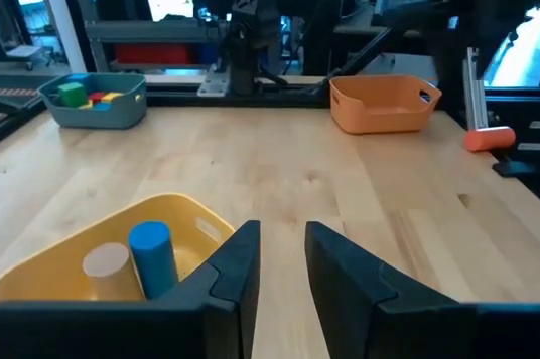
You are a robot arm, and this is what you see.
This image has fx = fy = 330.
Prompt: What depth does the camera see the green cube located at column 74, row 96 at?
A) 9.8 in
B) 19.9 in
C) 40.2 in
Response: B

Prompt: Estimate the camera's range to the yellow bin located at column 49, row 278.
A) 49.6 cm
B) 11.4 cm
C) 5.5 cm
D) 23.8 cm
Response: D

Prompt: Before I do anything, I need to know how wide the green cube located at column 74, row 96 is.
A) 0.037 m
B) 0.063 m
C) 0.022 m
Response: A

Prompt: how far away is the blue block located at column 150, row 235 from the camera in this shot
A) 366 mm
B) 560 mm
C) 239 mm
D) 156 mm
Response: C

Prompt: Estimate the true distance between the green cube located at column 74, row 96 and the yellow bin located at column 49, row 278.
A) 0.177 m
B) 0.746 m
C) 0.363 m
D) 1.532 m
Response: C

